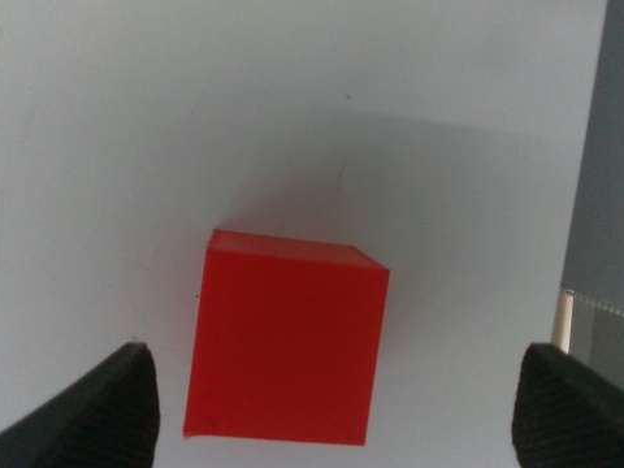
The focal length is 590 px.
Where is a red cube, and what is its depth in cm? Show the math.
Pixel: (285, 334)
Edges: (195, 332), (377, 355)
Span in the image = √((377 - 195)² + (355 - 332)²) = 183 px
Physical span ≈ 4.7 cm
Depth = focal length × physical span / span in the image = 590 × 4.7 / 183 = 15.2 cm
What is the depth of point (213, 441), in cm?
20.5
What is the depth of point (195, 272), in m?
0.20
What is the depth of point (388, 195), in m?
0.20
